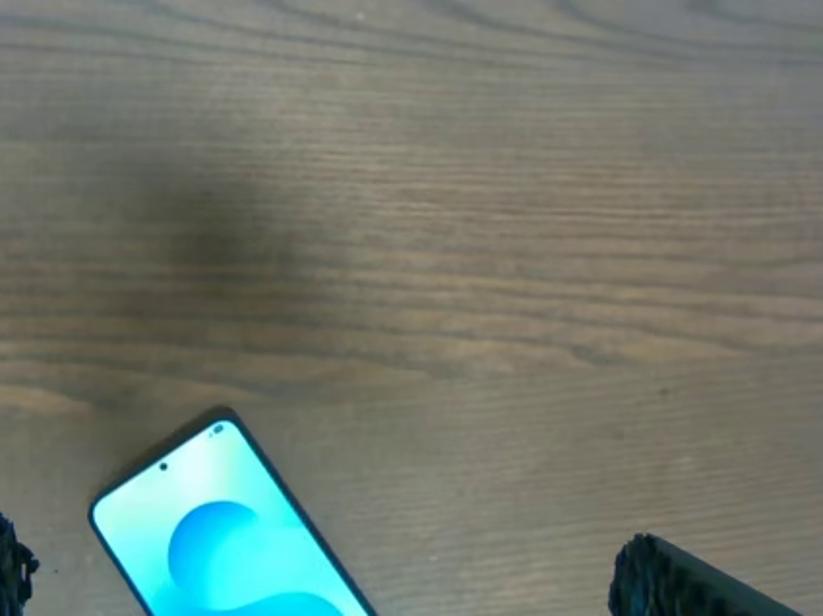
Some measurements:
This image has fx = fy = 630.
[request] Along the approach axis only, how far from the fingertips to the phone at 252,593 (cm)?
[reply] ~12.0cm
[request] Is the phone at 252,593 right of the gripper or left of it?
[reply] left
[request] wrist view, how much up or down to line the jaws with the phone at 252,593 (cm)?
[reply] 13.5cm down
